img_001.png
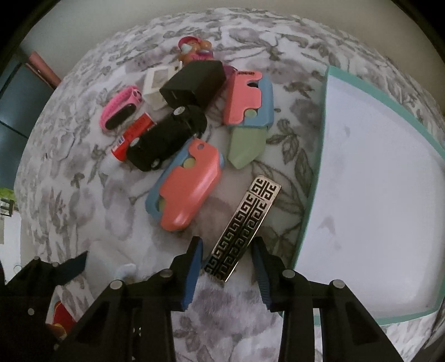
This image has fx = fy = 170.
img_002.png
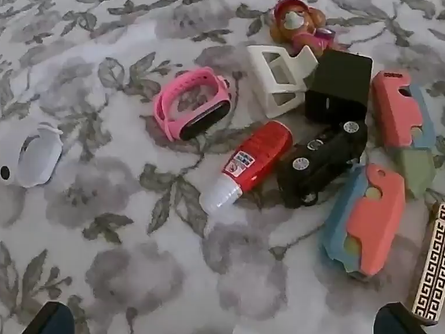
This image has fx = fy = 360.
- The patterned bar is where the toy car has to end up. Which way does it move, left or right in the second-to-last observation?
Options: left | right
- right
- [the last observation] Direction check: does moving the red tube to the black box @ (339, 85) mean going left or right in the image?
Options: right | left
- right
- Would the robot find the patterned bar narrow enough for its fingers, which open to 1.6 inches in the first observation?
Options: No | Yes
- Yes
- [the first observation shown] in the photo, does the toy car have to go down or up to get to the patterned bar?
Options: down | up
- down
